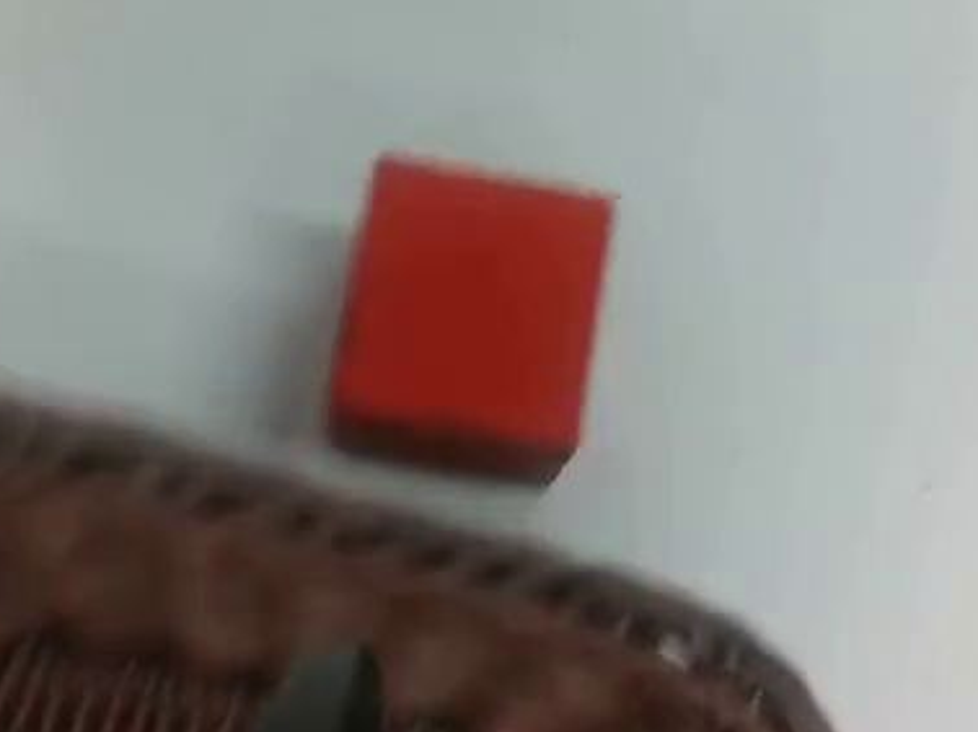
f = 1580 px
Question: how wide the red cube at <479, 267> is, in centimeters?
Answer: 4.4 centimeters

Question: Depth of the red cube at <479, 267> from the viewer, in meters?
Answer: 0.286 meters

